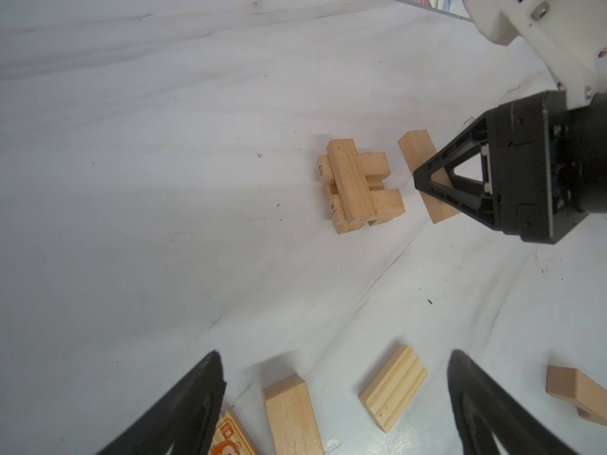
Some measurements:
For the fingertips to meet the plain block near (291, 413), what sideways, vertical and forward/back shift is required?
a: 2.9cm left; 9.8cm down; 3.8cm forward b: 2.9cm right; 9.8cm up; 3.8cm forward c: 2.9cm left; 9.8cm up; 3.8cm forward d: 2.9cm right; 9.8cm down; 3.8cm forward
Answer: a
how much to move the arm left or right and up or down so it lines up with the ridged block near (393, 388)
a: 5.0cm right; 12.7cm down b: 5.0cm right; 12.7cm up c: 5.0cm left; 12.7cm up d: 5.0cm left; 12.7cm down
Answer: a
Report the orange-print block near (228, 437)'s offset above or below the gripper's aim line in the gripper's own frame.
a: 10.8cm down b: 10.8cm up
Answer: a
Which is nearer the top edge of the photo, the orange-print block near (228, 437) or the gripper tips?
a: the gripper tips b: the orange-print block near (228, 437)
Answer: a
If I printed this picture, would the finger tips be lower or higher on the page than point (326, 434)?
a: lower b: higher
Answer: b
